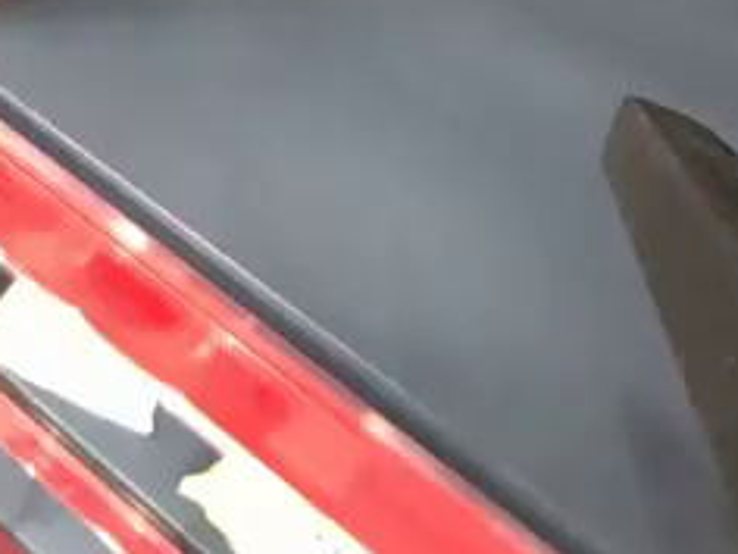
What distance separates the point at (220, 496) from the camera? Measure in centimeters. 65.3 centimeters
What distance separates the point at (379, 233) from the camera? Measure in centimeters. 29.3 centimeters
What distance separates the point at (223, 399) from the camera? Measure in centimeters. 28.8 centimeters
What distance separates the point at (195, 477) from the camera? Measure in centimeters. 66.0 centimeters
